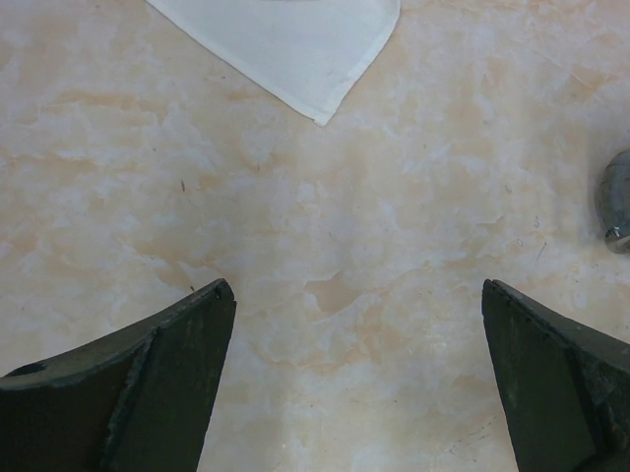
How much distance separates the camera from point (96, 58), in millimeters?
330
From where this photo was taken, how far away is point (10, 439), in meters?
0.059
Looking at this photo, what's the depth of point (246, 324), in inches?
12.2
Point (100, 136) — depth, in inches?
12.6
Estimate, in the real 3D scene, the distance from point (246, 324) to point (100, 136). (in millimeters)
172
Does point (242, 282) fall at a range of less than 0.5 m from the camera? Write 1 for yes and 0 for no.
1
